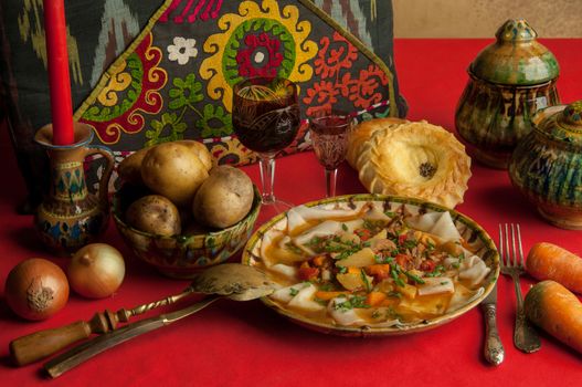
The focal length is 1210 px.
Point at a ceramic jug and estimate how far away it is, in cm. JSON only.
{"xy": [506, 93], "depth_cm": 155.2}
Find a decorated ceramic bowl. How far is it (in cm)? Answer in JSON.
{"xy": [374, 264], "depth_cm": 130.9}
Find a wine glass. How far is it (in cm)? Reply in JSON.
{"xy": [266, 126], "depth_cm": 142.7}
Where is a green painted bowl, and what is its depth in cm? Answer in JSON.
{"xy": [388, 202], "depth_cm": 143.1}
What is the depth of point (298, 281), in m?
1.32
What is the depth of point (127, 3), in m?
1.46
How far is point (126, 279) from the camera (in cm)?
136.4
